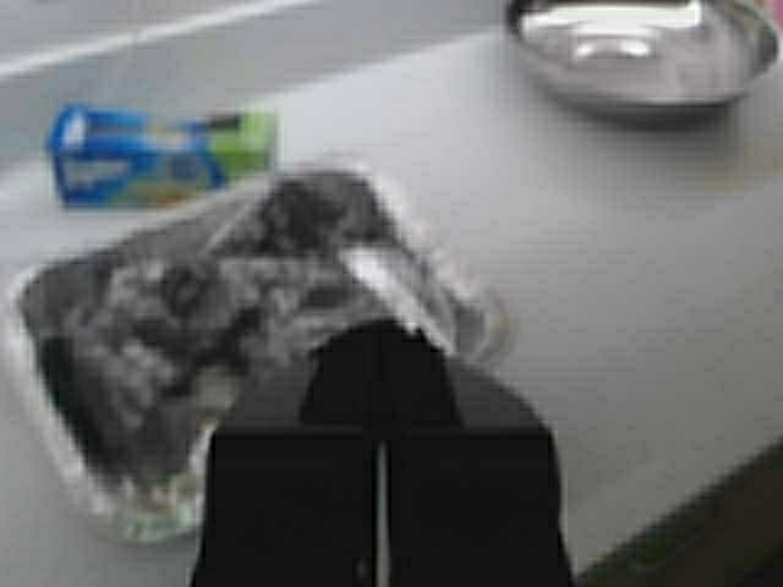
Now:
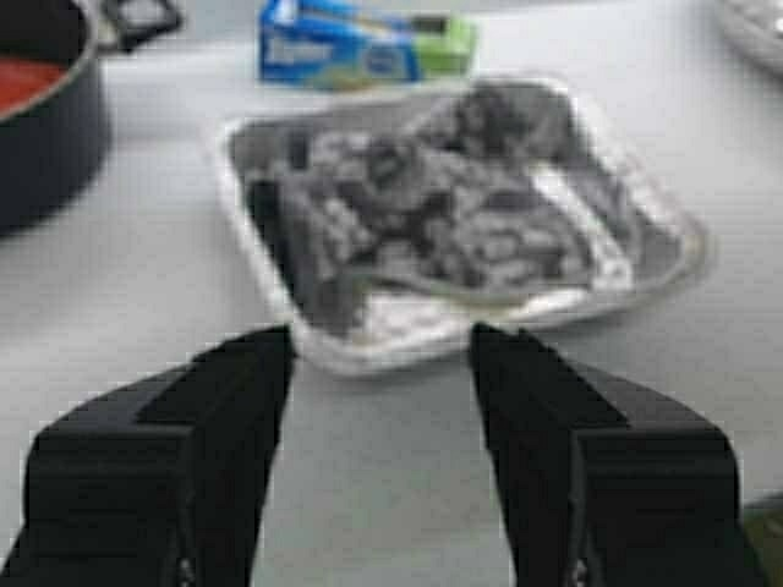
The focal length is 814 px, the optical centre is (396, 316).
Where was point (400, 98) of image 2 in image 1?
[202, 211]
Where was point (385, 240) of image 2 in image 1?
[199, 367]
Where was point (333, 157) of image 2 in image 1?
[128, 295]
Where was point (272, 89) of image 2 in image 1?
[76, 216]
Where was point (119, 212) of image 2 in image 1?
out of view
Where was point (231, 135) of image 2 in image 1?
[25, 284]
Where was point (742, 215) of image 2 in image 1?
[551, 271]
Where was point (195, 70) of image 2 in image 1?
out of view
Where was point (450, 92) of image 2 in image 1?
[254, 192]
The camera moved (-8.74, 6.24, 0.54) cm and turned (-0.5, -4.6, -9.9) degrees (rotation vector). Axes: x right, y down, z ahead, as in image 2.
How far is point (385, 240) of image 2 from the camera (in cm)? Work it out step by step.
Same point in image 1: (199, 367)
Lens distortion: small
Without the rotation = (199, 367) rotated by (0.5, 4.6, 9.9) degrees = (262, 331)
Disparity in x = 262 − 385 = -123 px
Pixels from centre = 262 − 396 = -134 px
Depth = (focal length × move right − pixels from centre × move ahead) / disparity = (814 × (-8.74) − (-134) × 0.54) / (-123) = (-7114.36 − (-72.36)) / (-123) = -7042 / (-123) = 57.3 cm
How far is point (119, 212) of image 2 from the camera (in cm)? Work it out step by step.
Same point in image 1: out of view, so can't triangulate
Depth ≈ 59.8 cm
